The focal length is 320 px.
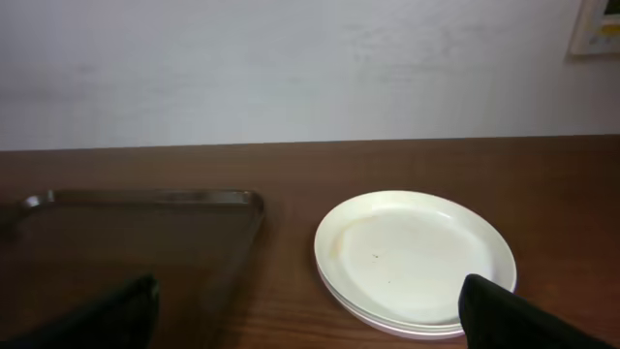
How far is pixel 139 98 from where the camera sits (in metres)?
0.643

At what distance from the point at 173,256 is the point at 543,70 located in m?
0.625

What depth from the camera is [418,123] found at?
586mm

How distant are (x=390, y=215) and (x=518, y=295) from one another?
0.480 ft

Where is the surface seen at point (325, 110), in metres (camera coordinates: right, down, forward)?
(0.036, -0.120, 0.600)

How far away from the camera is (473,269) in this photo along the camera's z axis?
1.002 feet

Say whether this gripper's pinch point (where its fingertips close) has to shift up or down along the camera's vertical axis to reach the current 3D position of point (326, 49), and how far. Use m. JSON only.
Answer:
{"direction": "up", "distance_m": 0.250}

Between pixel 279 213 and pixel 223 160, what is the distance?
220 millimetres

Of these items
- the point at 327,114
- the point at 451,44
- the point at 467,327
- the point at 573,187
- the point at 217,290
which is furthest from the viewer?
the point at 327,114

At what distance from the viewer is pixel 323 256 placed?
0.323 m

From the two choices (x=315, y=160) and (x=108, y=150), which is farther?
(x=108, y=150)

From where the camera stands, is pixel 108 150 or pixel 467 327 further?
pixel 108 150

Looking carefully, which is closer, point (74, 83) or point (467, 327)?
point (467, 327)

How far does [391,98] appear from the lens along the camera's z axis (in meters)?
0.572

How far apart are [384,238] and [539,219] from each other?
0.622 ft

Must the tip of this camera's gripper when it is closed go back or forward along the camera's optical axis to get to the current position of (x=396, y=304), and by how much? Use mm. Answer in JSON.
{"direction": "forward", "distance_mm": 186}

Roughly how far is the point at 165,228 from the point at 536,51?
2.052 feet

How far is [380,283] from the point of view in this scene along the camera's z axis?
0.303m

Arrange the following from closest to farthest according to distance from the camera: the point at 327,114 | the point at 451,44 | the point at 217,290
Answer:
the point at 217,290 < the point at 451,44 < the point at 327,114

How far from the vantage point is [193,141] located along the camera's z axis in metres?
0.674

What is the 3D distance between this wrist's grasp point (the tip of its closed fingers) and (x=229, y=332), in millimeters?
221

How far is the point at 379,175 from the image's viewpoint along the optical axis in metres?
0.490

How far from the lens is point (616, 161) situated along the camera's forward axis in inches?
18.28

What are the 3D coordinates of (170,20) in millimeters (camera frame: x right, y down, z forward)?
(-245, -274, 561)

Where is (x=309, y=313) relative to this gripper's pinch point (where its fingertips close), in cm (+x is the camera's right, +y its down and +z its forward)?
(0.2, 9.3, 19.0)

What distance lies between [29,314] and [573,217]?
0.600m

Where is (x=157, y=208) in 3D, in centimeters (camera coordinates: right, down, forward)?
(-22.1, 5.3, 46.3)
